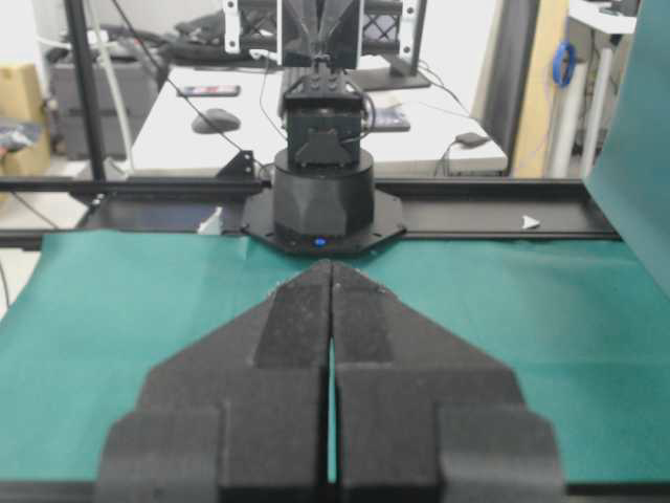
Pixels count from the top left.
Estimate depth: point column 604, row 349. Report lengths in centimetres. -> 62.7 centimetres
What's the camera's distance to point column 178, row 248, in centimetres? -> 78.8 centimetres
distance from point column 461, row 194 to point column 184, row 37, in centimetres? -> 105.9 centimetres
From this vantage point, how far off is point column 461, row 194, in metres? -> 0.928 metres
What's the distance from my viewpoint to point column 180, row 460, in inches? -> 3.1 inches
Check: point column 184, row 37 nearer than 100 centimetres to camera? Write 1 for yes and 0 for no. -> 0
